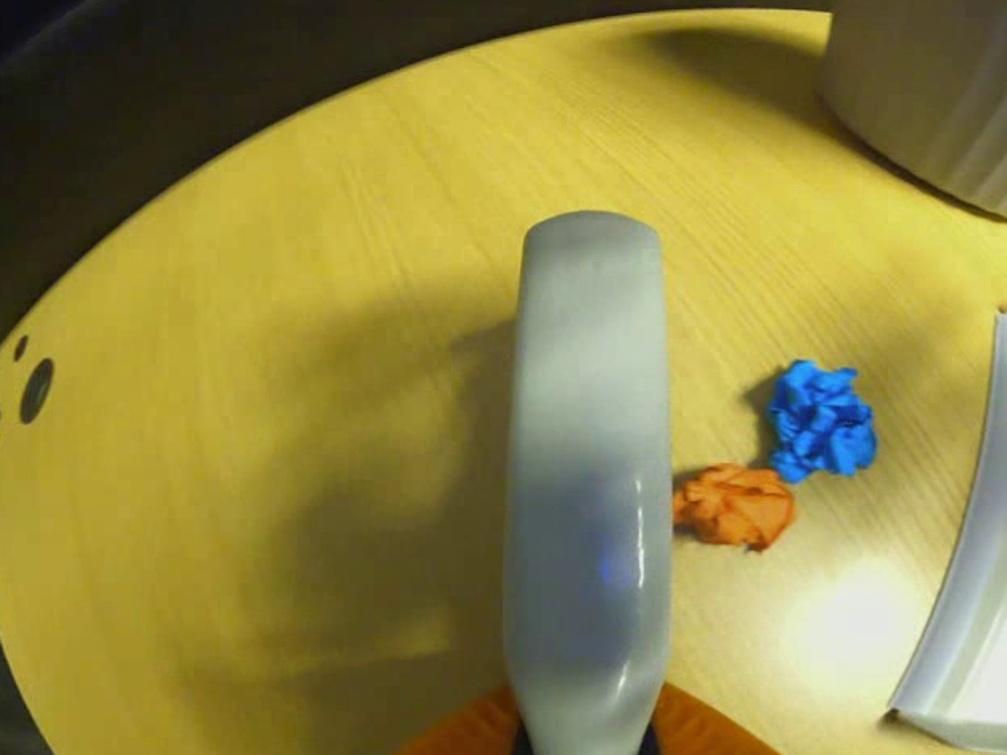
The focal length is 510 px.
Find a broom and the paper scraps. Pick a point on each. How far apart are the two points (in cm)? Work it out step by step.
Broom: at (588, 474), depth ≈ 10.1 cm
Paper scraps: at (781, 458), depth ≈ 15.4 cm
Offset in the image plane ≈ 6.3 cm
Depth offset = 15.4 - 10.1 = 5.3 cm
Distance = √(offset in the image plane² + depth offset²) = √(6.3² + 5.3²) = 8.2 cm
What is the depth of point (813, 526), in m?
0.15
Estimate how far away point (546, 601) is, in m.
0.10
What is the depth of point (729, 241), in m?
0.18
